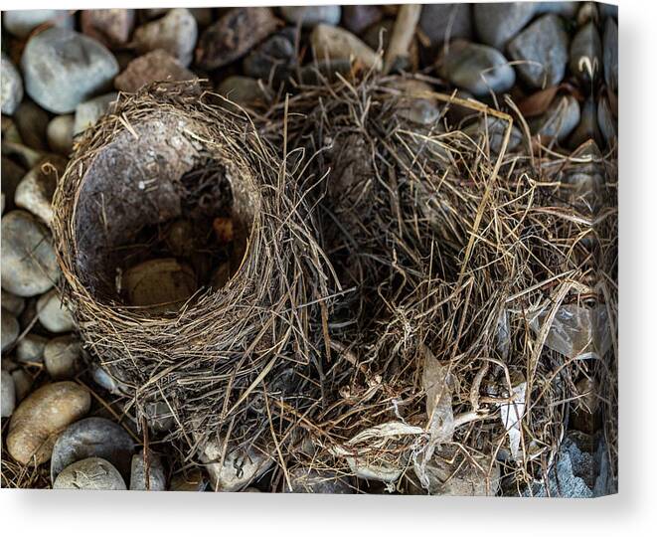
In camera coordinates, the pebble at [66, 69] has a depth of 63 centimetres.
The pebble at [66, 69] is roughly 4 centimetres across.
